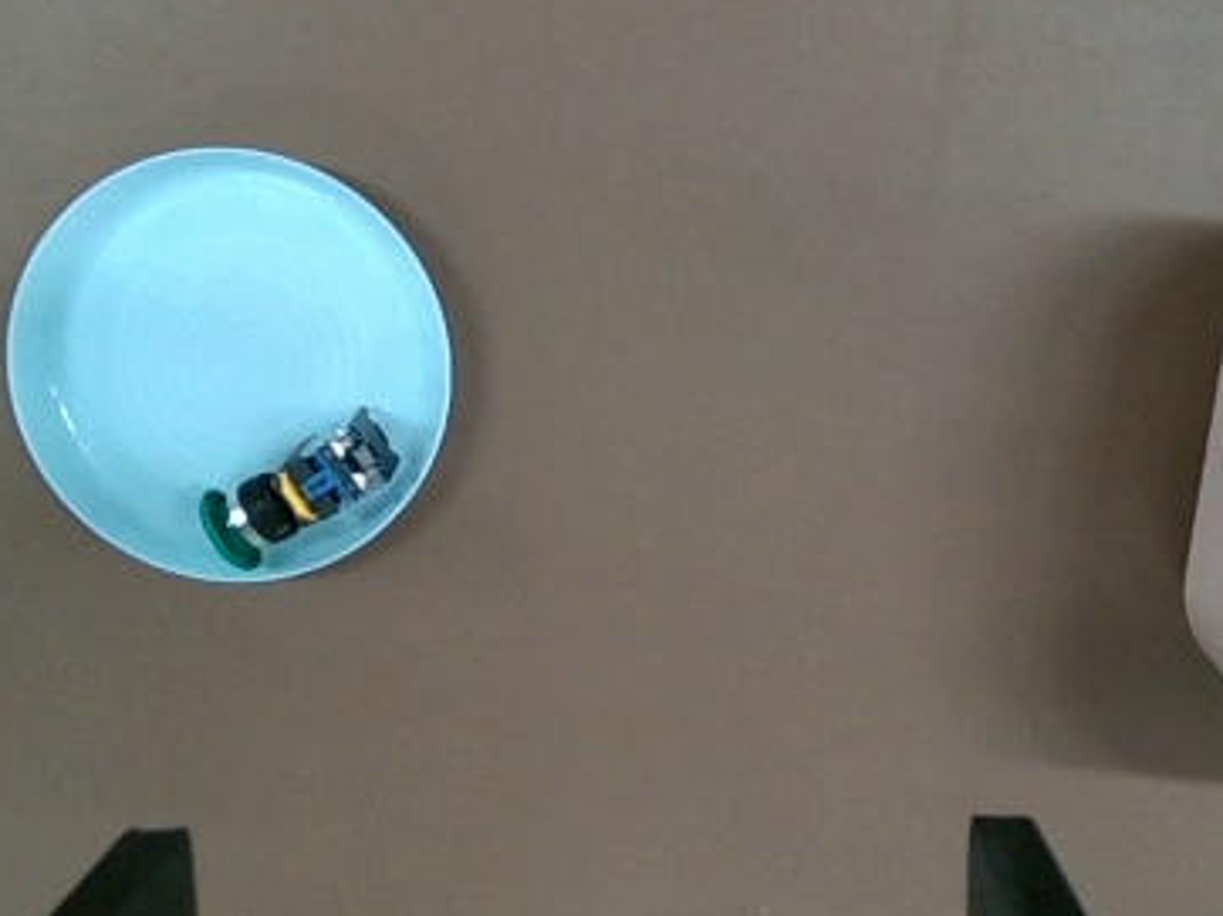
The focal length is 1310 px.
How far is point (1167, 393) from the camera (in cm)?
57.7
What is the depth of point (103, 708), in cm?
58.9
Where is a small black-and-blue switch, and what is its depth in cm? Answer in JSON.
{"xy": [298, 491], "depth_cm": 53.6}
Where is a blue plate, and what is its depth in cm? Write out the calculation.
Position in the image: (190, 322)
Opposite edges: (5, 366), (454, 366)
Size in pixels = 454 - 5 = 449 px
Actual size ≈ 18.8 cm
Depth = focal length * actual size / size in pixels = 1310 * 18.8 / 449 = 54.9 cm
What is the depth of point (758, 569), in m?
0.586
